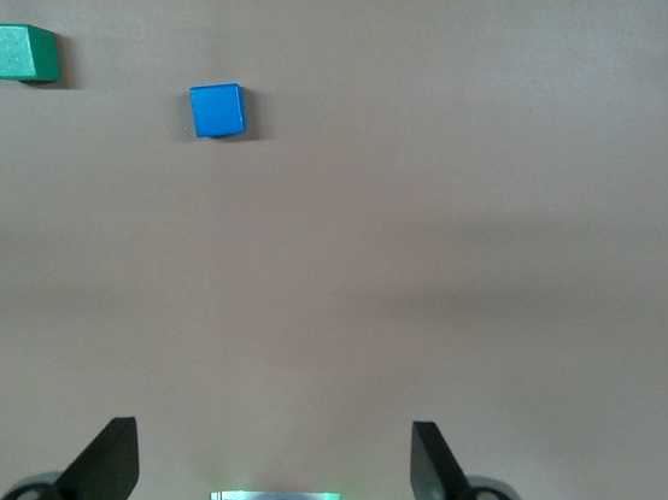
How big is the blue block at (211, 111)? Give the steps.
Physical size: about 5.4 cm
Edge pixels: (192, 113), (245, 108)
Size in pixels = sqrt((245 - 192)^2 + (113 - 108)^2) = 53 px
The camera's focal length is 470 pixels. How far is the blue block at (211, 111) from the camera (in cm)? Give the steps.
Distance from the camera = focal length * physical size / size in pixels = 470 * 5.4 / 53 = 47.9 cm
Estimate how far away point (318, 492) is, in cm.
68.3
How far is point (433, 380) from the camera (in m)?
0.629
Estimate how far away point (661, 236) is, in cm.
57.5
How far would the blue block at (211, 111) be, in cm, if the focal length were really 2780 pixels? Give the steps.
Distance from the camera = focal length * physical size / size in pixels = 2780 * 5.4 / 53 = 283.2 cm
